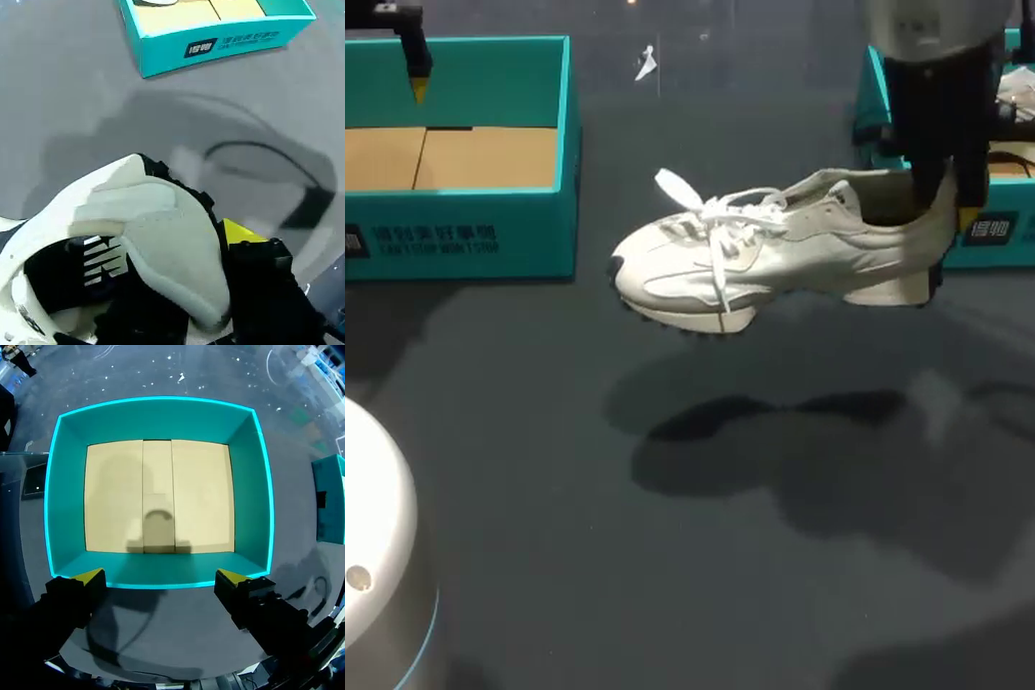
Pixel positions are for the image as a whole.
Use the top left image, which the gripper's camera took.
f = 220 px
**Along the viewing direction, how far away is the surface at column 159, row 116? Reply in plain English.**
Roughly 0.399 meters from the viewpoint.

**How far does the surface at column 101, row 89 lie from the point of view of this shot? Reply in plain English.**
Estimated at 0.386 meters.

**Tell me how much more distant the surface at column 333, row 146 is than the surface at column 37, row 89. Reply in plain English.**
I'd say 0.081 meters.

**How far away does the surface at column 59, row 49 sit from the point where this was shot? Reply in plain English.**
I'd say 0.371 meters.

**Can you see whether the surface at column 322, row 282 or the surface at column 103, row 146 is farther from the camera? Reply in plain English.**
The surface at column 322, row 282, by depth.

**How far is the surface at column 322, row 282 located from the surface at column 159, row 116? Reply in plain English.**
Around 1.882 meters.

